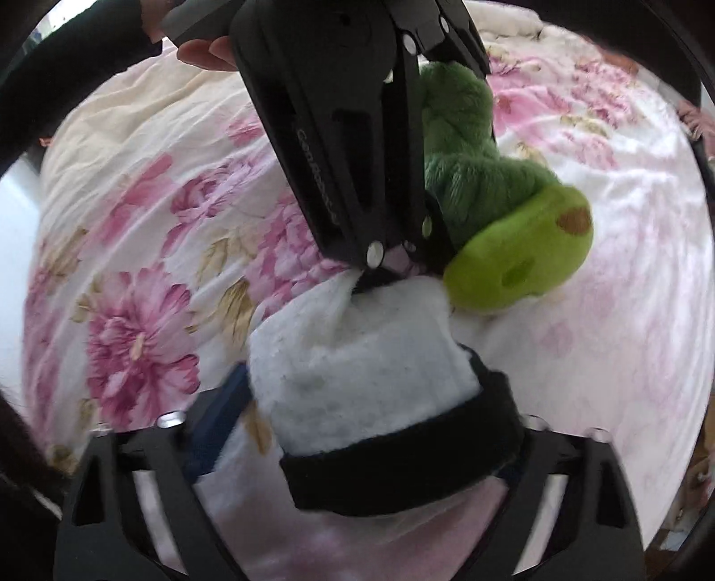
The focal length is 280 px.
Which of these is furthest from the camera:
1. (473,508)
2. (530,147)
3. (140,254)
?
(530,147)

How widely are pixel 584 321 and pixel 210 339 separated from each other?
18.0cm

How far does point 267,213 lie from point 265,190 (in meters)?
0.02

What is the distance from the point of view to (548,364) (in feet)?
0.32

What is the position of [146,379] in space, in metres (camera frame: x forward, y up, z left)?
(0.100, -0.042, 0.099)

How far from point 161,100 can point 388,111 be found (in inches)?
15.09

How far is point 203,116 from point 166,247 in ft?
0.51

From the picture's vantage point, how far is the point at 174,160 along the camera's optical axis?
164 mm

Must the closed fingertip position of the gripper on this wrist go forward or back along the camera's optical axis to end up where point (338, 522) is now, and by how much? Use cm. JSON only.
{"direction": "back", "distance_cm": 5.4}

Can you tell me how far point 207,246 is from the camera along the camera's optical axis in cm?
12.9

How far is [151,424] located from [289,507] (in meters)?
0.07

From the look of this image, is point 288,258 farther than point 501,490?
Yes

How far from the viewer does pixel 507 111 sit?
176mm

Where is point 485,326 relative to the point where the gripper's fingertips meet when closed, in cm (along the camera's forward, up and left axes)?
(-2.3, 2.2, -5.5)

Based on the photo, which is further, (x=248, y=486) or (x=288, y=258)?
(x=288, y=258)

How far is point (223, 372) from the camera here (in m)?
0.10

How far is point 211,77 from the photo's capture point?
0.26 m

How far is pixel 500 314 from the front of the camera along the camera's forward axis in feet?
0.35

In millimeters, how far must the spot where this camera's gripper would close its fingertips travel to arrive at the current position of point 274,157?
135

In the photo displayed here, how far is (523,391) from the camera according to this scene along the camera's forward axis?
9.3cm

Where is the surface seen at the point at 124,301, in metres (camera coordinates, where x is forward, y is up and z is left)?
(0.115, -0.004, 0.128)

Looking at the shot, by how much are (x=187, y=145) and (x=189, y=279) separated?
13.8 centimetres

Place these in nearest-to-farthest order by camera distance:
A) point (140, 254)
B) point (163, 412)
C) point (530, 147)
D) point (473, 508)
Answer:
point (473, 508), point (163, 412), point (140, 254), point (530, 147)

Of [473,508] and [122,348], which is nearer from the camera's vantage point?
[473,508]

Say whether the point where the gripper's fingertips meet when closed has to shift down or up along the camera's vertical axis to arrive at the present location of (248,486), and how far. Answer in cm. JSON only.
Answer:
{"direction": "down", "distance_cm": 3.9}

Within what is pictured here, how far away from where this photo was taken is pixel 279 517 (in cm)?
7.6

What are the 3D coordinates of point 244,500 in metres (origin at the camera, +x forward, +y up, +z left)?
(0.079, -0.081, 0.042)
